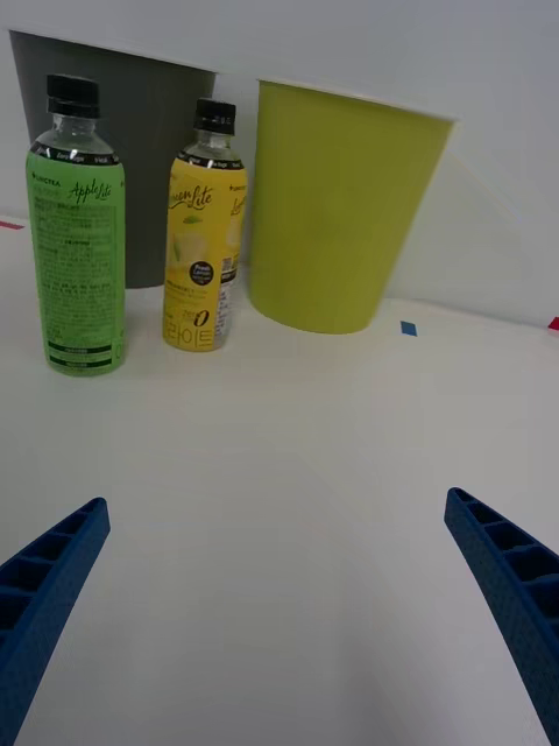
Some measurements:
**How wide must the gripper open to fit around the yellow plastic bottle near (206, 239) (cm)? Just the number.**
6.3

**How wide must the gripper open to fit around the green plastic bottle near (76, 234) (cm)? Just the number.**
6.2

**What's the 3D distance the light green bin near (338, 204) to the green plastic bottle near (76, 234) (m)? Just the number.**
0.239

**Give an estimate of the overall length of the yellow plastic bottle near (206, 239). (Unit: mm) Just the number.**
206

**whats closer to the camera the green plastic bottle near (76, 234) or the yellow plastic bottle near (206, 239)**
green plastic bottle

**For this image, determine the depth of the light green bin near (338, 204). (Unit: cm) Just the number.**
43.1

